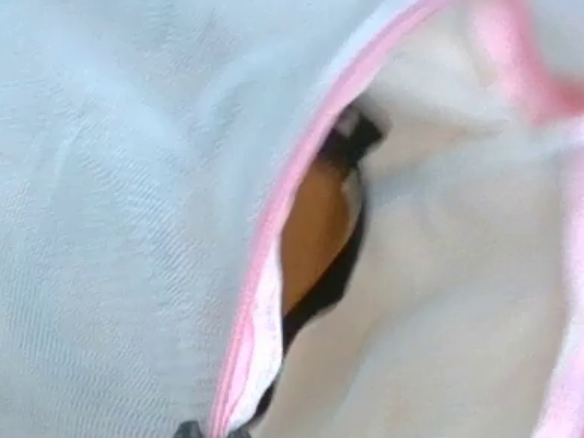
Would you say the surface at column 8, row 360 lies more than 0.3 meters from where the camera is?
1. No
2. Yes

1

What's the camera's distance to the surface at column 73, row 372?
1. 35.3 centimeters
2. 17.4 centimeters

2

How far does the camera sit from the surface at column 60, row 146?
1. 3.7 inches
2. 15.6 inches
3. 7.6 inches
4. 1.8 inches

3

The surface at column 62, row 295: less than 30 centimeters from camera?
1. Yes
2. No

1

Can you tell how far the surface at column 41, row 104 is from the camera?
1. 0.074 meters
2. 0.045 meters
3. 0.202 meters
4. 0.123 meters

3

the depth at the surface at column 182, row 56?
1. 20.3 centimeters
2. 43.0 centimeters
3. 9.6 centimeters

1

